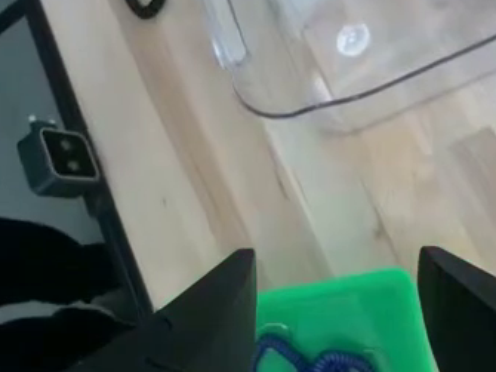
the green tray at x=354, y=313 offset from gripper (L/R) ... right 2.4 cm
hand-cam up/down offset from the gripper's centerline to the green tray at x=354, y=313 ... down 12.6 cm
